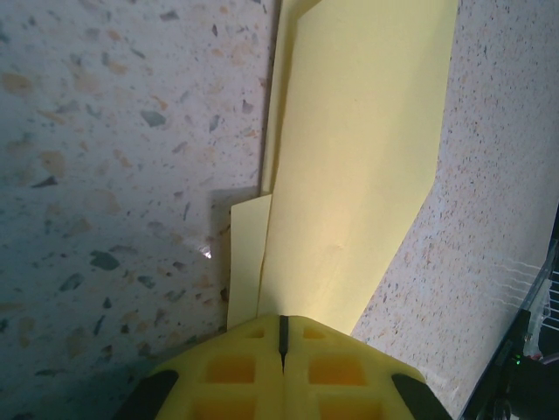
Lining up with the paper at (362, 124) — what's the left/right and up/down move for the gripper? Right by 2.3 cm; up by 4.9 cm.
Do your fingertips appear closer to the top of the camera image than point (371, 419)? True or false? True.
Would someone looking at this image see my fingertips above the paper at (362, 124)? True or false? False.
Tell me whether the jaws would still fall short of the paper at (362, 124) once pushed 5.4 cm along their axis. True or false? False.
